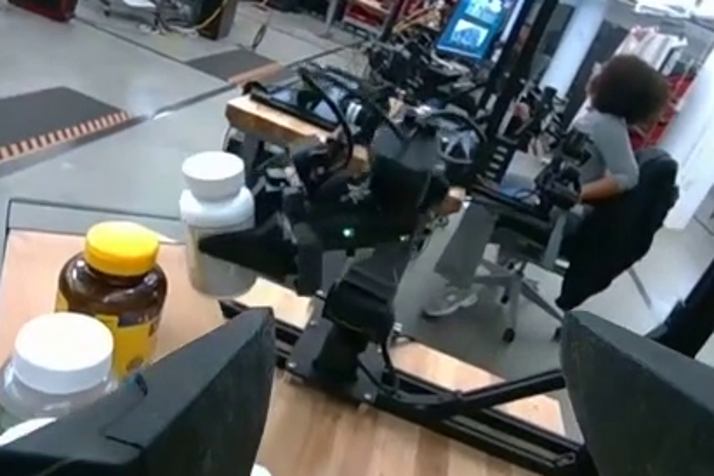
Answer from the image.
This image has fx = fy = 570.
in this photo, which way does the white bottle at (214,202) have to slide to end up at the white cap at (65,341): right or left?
Left
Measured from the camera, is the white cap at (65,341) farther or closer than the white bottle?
Closer
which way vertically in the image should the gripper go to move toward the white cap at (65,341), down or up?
Down
